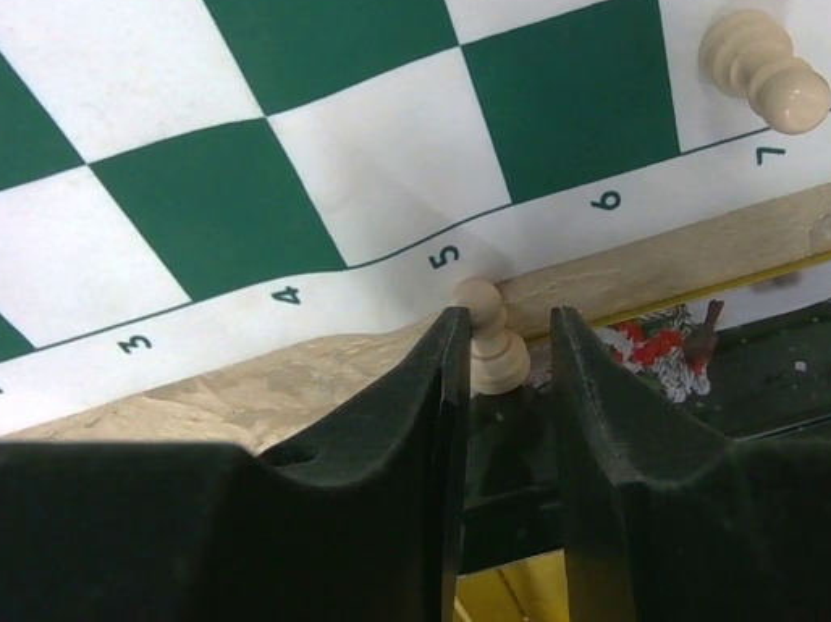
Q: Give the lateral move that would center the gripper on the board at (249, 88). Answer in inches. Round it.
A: 2 in to the left, approximately.
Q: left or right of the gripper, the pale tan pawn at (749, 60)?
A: right
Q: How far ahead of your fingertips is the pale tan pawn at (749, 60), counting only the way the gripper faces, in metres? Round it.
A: About 0.02 m along the axis.
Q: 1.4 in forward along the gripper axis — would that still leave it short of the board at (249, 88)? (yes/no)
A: No.
